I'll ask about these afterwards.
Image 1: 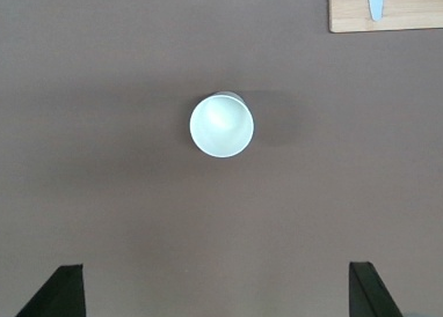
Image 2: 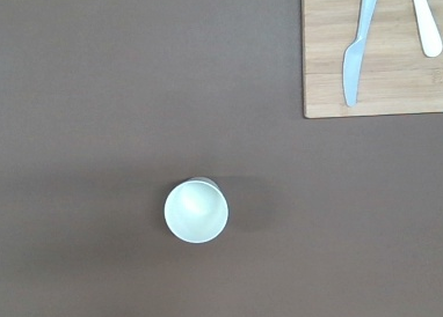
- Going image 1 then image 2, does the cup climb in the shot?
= no
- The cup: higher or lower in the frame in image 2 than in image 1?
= lower
